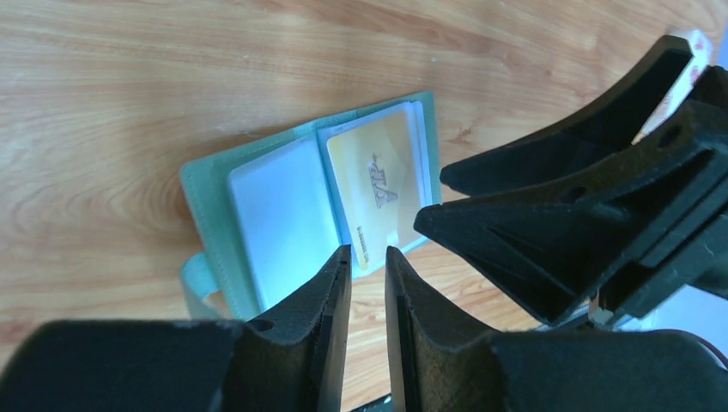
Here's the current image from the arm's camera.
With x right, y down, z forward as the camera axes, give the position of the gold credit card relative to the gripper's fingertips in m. 0.001, -0.051, 0.060
